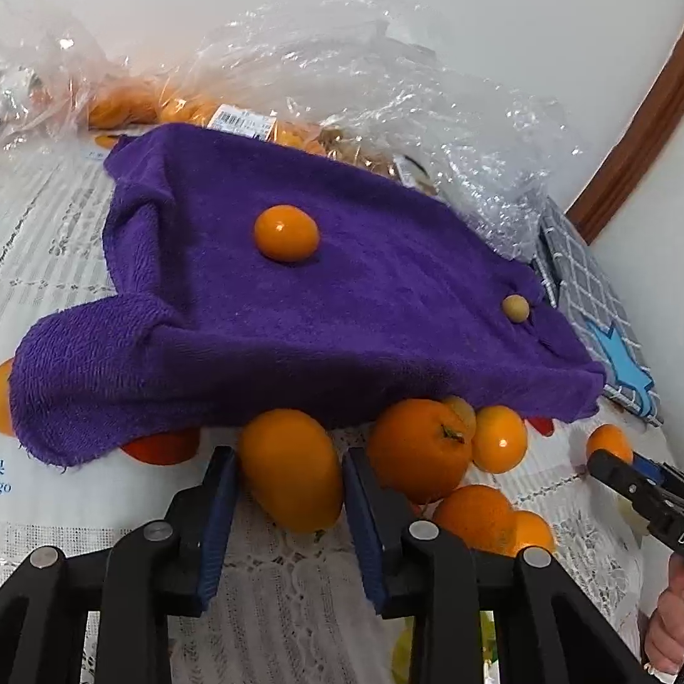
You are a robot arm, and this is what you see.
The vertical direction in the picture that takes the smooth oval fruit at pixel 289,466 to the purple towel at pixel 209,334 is up.
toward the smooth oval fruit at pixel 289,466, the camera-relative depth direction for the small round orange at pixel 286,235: closer
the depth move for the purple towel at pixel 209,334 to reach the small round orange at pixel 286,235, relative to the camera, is farther
